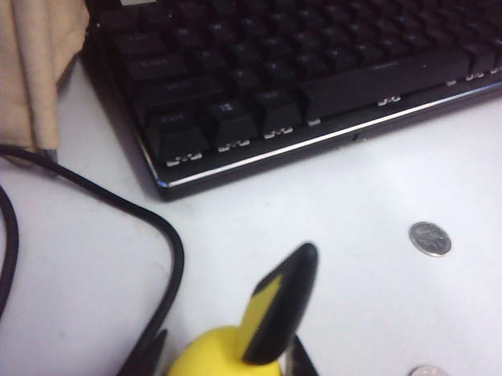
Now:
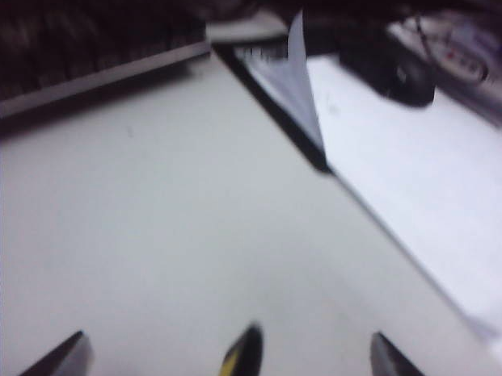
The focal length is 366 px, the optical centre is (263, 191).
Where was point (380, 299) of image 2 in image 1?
out of view
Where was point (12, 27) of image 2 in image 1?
out of view
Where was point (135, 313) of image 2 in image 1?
out of view
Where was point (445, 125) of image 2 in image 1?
out of view
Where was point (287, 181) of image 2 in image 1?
out of view
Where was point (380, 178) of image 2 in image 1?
out of view
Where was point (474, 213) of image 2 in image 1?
out of view
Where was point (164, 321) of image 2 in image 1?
out of view
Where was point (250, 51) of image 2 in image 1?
out of view
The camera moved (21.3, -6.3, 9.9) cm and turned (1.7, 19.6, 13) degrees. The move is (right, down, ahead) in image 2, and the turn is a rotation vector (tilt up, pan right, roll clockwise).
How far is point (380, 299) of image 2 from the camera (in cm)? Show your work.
In image 1: out of view, so can't triangulate
Depth by eye ≈ 19.9 cm
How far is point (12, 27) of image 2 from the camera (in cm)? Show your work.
In image 1: out of view, so can't triangulate
Depth by eye ≈ 22.4 cm
